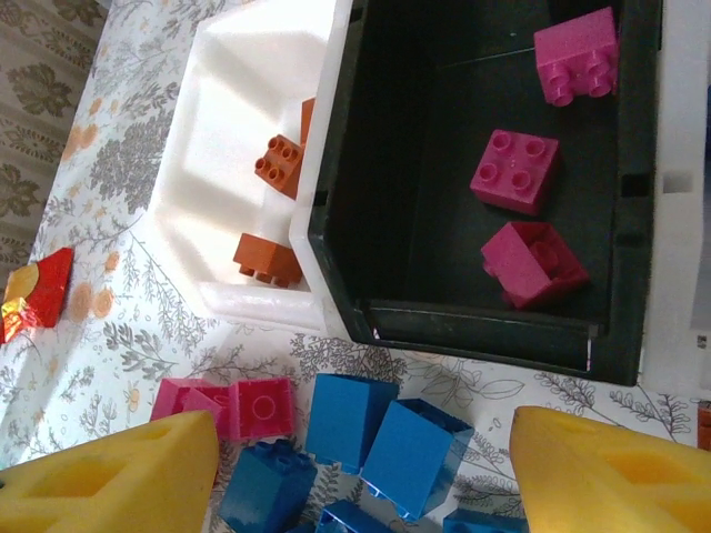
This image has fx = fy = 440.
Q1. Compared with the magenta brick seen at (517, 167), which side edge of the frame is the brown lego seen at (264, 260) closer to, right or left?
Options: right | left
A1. left

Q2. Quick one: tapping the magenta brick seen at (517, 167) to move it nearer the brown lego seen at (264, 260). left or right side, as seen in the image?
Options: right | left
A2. right

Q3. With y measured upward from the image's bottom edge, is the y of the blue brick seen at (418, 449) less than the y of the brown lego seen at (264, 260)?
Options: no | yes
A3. yes

